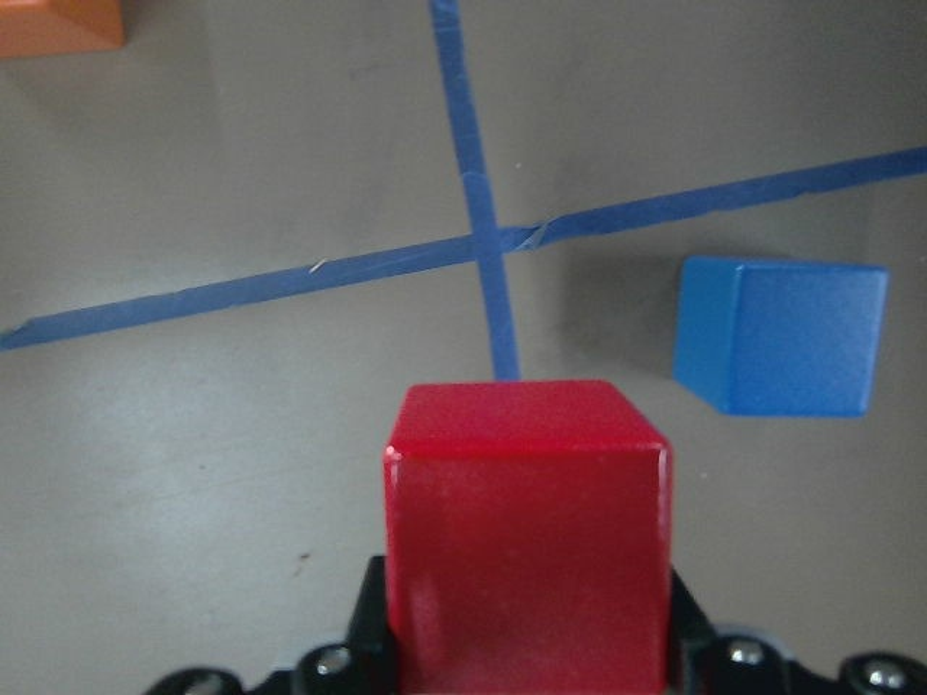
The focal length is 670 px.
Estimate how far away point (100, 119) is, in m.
0.239
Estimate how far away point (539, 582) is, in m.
0.116
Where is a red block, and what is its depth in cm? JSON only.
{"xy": [529, 485], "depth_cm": 11.3}
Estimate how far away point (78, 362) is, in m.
0.255
